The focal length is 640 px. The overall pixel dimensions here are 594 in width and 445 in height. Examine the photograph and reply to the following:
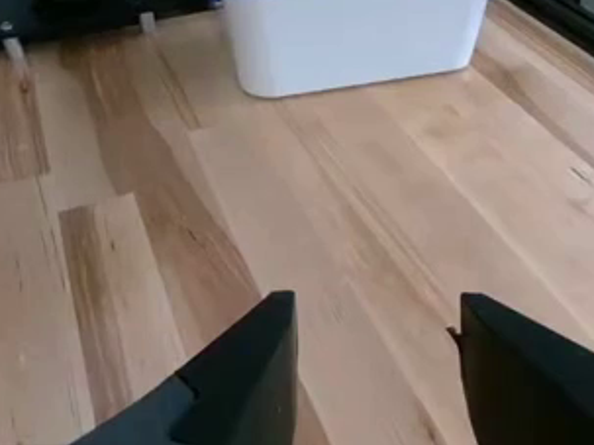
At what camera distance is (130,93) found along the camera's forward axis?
0.465 metres

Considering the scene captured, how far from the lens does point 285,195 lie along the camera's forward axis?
0.378 meters

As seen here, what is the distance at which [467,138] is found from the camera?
41.2cm

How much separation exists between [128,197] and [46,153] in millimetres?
76

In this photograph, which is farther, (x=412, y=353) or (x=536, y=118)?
(x=536, y=118)

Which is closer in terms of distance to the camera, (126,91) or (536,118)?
(536,118)

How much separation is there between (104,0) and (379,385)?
405mm

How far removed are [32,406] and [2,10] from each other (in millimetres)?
363

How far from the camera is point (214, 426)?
0.063 meters

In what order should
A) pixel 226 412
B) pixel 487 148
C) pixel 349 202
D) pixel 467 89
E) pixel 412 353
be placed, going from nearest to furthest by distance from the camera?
pixel 226 412, pixel 412 353, pixel 349 202, pixel 487 148, pixel 467 89

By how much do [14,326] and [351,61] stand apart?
27.1cm

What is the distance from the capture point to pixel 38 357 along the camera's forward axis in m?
0.301

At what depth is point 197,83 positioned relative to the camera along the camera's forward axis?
1.548 ft

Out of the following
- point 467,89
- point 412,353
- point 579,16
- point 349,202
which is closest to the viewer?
point 412,353

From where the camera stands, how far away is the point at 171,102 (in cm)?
45.5

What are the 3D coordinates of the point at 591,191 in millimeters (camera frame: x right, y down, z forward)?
(176, -19, 370)

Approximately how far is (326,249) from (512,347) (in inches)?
10.39

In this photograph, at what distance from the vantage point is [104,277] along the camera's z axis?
0.336m

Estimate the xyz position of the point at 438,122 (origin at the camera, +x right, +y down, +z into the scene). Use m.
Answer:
(0.096, -0.068, 0.427)

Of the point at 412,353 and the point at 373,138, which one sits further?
the point at 373,138

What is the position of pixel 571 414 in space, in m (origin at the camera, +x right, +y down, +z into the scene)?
(0.029, 0.020, 0.066)

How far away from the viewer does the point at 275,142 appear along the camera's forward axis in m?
0.416

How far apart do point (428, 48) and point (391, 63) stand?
29 millimetres
